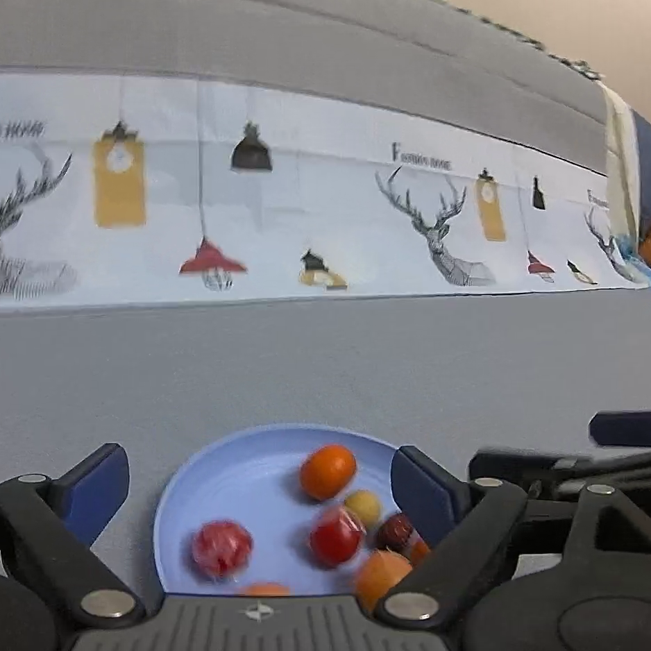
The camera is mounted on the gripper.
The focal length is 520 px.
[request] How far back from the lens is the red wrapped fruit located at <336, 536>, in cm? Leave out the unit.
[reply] 27.0
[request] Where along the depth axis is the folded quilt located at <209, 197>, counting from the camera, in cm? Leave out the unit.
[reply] 61.7
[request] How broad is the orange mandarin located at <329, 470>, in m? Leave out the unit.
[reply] 0.039
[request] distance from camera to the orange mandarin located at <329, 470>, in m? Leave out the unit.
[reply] 0.311
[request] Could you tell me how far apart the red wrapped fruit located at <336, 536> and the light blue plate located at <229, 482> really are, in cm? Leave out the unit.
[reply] 7.9
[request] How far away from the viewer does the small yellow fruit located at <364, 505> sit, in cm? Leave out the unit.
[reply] 29.6
